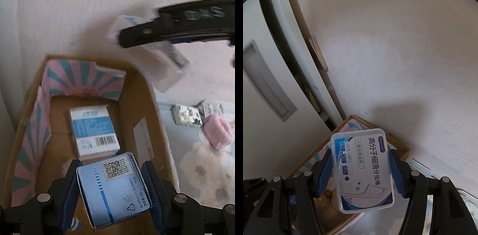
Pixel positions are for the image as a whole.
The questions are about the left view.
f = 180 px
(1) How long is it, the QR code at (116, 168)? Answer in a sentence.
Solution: It measures roughly 16 millimeters.
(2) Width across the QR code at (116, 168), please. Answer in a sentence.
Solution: I'd put it at 10 millimeters.
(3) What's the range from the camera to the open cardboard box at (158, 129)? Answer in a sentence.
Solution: The camera is 227 millimeters from the open cardboard box at (158, 129).
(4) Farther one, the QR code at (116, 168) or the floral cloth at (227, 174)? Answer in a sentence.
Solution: The floral cloth is deeper.
